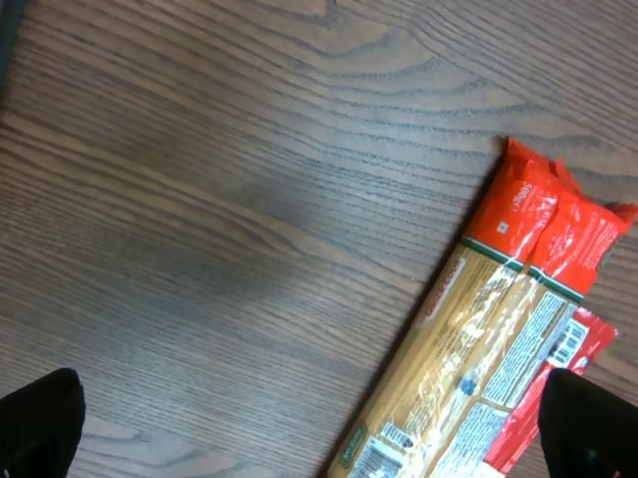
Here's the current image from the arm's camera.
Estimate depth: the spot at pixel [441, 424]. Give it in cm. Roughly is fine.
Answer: 26 centimeters
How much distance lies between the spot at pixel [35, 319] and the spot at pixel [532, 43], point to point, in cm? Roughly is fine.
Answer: 34 centimeters
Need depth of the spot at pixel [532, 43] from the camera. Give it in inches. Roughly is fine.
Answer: 10 inches
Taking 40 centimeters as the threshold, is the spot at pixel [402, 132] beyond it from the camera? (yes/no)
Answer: no
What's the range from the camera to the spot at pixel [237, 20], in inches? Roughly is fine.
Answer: 9 inches
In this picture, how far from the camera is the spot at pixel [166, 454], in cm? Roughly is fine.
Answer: 28 centimeters
